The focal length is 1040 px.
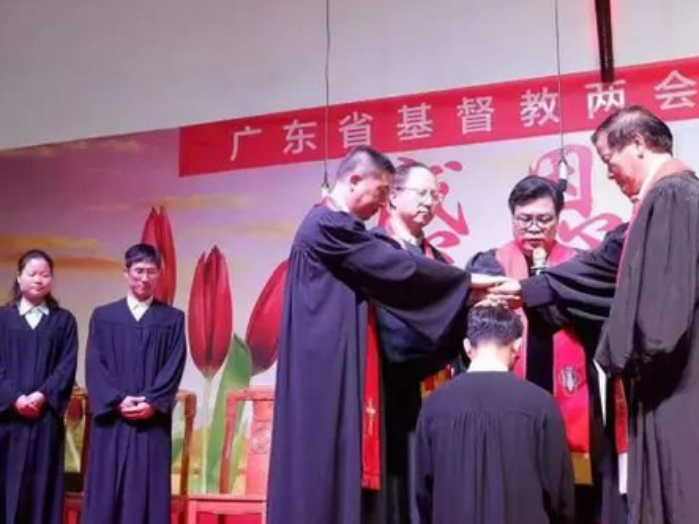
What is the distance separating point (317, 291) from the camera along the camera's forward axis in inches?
122

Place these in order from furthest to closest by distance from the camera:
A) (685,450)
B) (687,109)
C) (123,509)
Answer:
(687,109) > (123,509) > (685,450)

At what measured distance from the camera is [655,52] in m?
5.45

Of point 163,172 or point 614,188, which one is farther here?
point 163,172

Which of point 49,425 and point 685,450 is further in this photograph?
point 49,425

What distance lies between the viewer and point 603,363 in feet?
8.59

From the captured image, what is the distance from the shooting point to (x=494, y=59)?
5.83m

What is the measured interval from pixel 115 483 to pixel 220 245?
82.0 inches

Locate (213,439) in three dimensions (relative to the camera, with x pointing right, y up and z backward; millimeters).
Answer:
(-789, -1036, -6149)

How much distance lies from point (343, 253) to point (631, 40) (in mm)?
3147

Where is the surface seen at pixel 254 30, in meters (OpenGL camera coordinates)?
(-0.59, 1.46, -6.59)

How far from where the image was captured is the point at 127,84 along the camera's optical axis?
6.89m

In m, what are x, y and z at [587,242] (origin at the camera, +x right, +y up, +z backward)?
(1.23, 0.10, -5.33)

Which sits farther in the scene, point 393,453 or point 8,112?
point 8,112

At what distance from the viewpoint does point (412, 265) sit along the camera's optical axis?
120 inches

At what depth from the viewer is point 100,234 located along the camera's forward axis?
22.0 ft

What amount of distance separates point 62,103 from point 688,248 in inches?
215

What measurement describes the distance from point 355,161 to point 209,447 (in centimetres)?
343

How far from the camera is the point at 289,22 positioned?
6.51 m

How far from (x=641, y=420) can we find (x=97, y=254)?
474 centimetres

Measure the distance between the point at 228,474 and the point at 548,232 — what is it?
116 inches

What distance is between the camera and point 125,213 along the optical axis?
664 centimetres

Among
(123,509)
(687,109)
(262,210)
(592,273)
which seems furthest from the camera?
(262,210)
